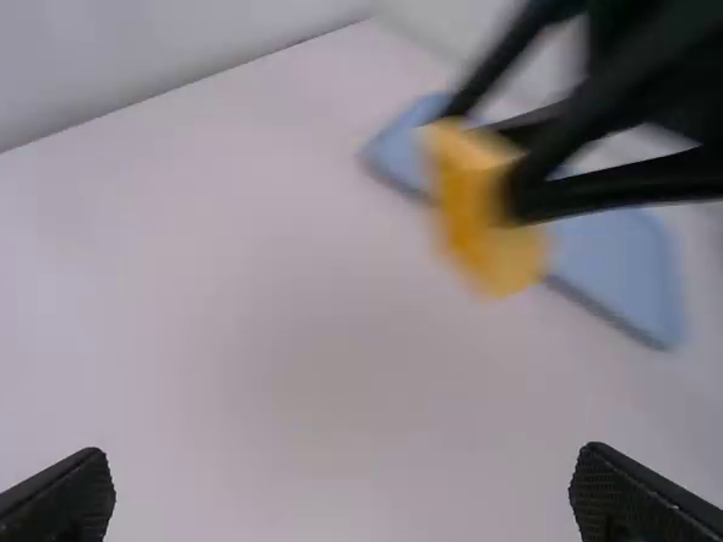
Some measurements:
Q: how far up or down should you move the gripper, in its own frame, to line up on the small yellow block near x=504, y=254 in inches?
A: 1.1 in up
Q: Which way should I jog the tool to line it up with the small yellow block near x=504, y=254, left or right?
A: Right
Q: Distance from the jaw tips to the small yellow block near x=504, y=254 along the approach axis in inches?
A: 2.0 in
